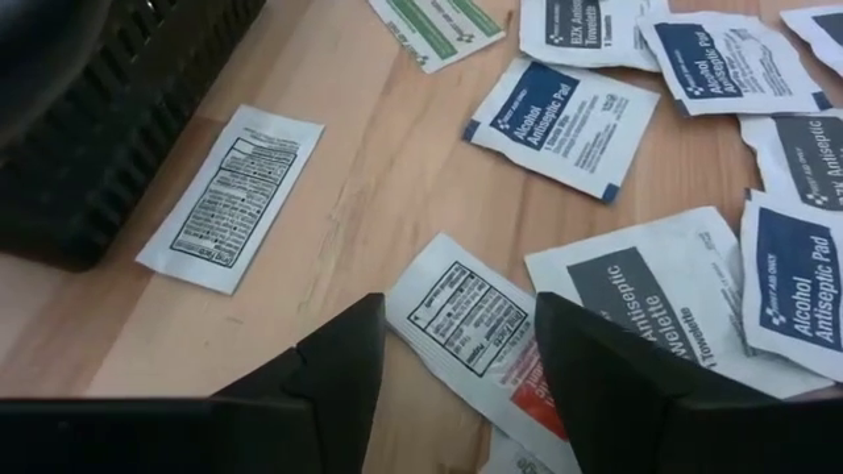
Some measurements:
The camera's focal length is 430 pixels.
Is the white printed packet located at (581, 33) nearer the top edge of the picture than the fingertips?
Yes.
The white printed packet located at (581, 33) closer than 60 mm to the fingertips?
No.
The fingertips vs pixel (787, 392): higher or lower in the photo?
Higher.
